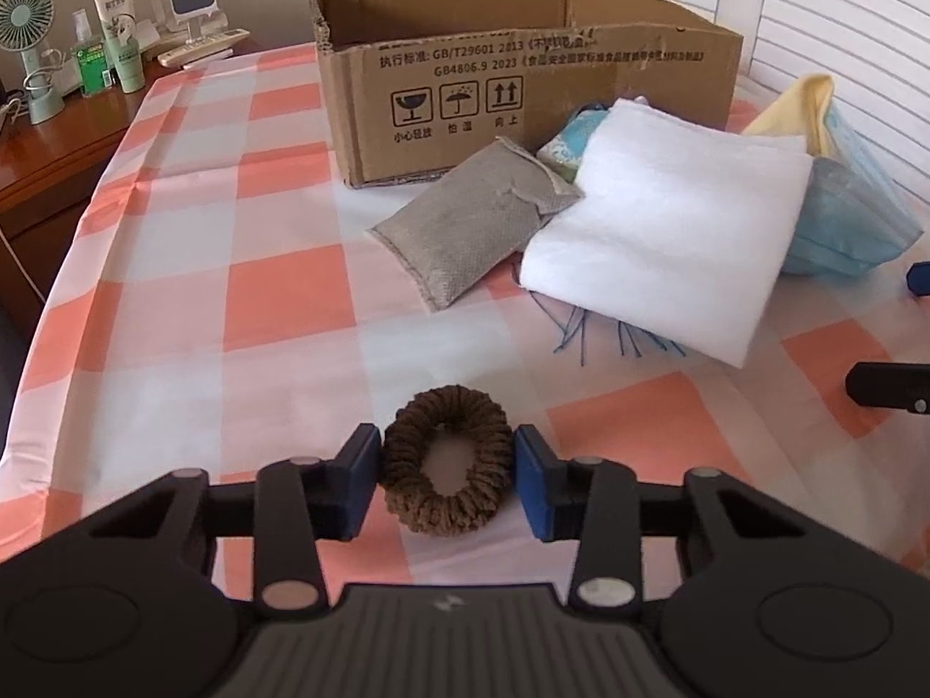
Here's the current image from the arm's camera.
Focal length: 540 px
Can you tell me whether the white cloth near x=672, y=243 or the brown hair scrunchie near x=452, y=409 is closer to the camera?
the brown hair scrunchie
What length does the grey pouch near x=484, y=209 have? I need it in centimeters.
7.7 cm
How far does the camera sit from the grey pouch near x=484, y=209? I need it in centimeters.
22.6 cm
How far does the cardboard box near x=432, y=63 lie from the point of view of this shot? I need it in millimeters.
241 mm
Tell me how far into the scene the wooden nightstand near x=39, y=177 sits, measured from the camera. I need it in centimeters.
46.0 cm
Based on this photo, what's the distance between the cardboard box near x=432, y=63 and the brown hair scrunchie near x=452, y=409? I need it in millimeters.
171 mm
